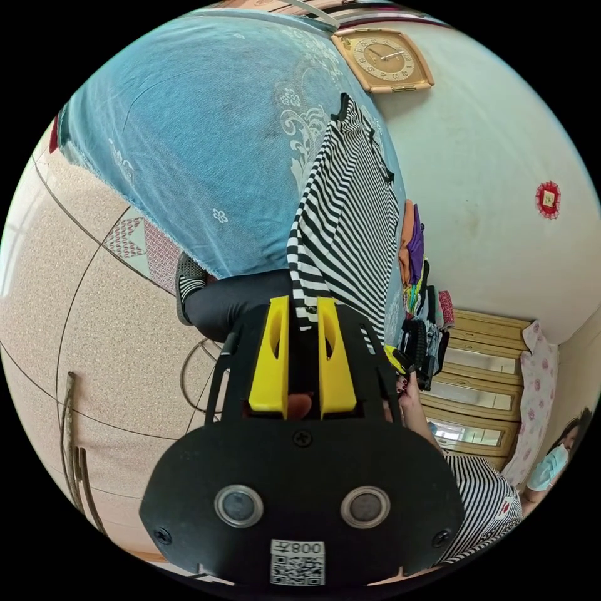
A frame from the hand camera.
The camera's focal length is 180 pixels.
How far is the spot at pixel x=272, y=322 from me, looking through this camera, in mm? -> 98 mm.
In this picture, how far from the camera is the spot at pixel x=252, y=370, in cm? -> 7.3 cm.
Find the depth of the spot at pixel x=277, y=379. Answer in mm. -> 70 mm.
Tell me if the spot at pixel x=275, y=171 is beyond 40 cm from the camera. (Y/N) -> N.
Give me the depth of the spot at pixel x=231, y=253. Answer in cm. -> 23.2 cm.
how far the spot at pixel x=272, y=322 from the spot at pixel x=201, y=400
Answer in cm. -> 78.2 cm.
